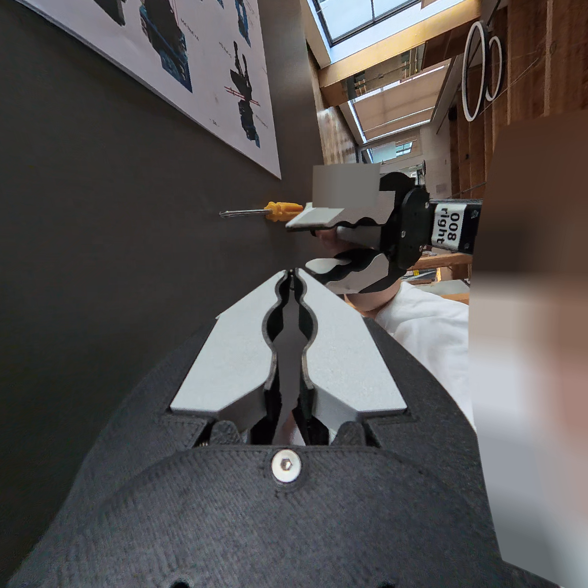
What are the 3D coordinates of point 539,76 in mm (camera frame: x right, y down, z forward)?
(3754, -3323, 3768)

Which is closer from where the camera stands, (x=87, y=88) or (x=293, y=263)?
(x=87, y=88)

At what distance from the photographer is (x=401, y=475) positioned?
0.159 feet

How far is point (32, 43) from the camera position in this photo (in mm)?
86

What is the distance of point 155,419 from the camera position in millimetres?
62

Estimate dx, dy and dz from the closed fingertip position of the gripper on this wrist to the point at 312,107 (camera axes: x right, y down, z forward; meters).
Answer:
(0.031, -0.295, 0.256)

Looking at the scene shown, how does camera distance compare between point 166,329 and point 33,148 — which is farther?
point 166,329

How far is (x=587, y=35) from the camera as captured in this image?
2.896 meters

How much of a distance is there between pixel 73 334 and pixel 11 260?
0.096ft

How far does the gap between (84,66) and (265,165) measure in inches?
6.02

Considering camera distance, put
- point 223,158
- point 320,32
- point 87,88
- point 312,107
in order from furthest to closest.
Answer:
point 320,32
point 312,107
point 223,158
point 87,88

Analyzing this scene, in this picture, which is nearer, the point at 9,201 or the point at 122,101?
the point at 9,201

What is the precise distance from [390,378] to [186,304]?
110 mm

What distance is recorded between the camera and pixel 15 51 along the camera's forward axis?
3.20 inches

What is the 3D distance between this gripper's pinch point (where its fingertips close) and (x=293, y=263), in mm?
127

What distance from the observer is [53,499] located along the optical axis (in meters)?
0.080

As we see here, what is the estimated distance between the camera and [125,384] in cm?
10.4

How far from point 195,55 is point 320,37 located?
19.337 feet

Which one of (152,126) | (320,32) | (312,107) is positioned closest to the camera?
(152,126)

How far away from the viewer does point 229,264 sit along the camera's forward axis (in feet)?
0.570

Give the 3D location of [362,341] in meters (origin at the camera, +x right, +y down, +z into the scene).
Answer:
(0.023, 0.016, 0.085)

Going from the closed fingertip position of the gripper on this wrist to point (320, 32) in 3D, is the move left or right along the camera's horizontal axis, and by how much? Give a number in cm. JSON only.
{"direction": "right", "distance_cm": 43.7}

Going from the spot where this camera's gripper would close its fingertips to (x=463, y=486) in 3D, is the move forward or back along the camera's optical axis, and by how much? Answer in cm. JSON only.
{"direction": "back", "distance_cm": 10.3}

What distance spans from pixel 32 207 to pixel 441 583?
0.138 m

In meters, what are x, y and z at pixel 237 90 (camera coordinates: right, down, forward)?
(-0.047, -0.168, 0.204)

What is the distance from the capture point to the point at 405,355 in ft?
0.262

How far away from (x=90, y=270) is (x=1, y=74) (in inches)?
2.53
